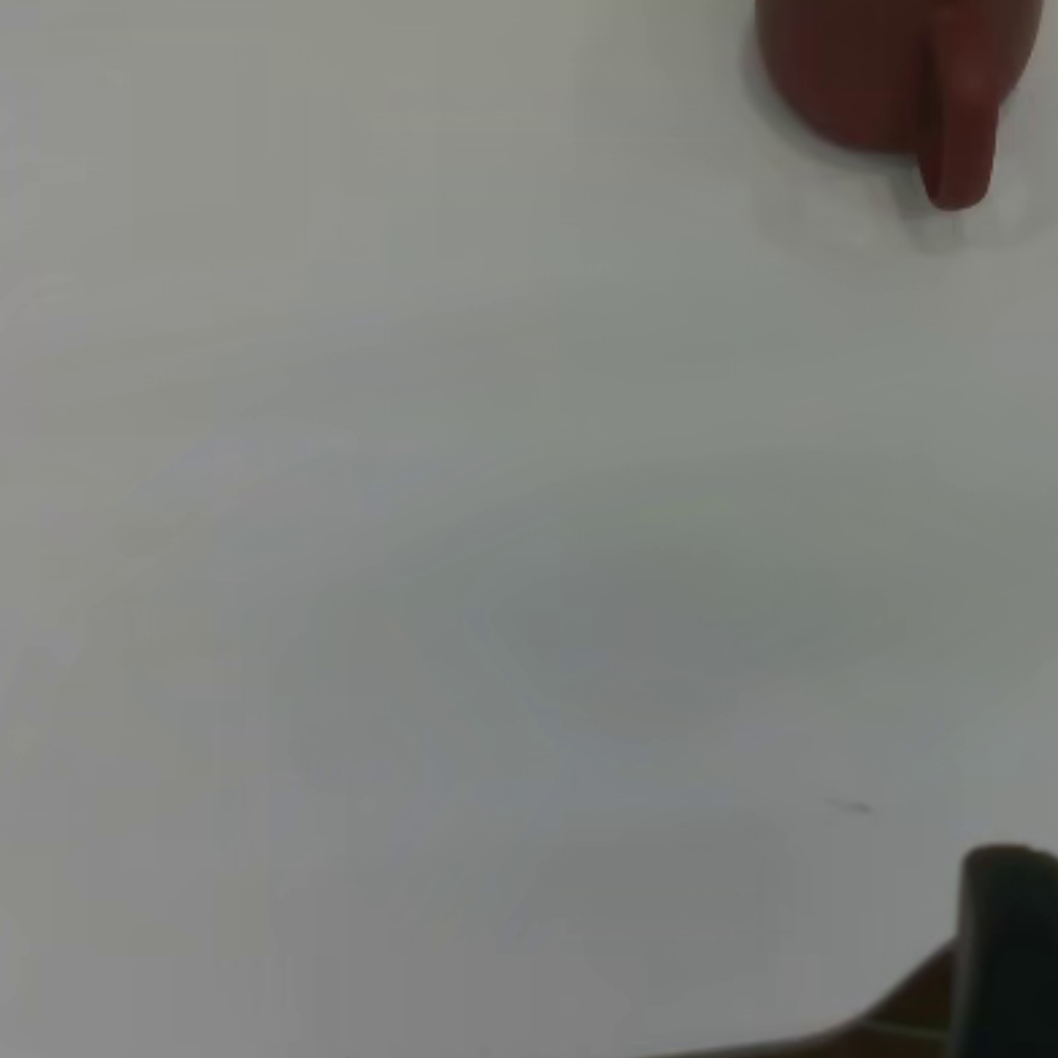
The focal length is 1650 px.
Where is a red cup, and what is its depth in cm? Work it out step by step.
Pixel: (891, 50)
Edge pixels: (767, 62), (1024, 62)
Span in the image = 1024 − 767 = 257 px
Physical span ≈ 8.5 cm
Depth = focal length × physical span / span in the image = 1650 × 8.5 / 257 = 54.6 cm
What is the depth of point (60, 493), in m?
0.513
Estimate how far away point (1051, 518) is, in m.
0.510
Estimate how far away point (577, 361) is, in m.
0.531
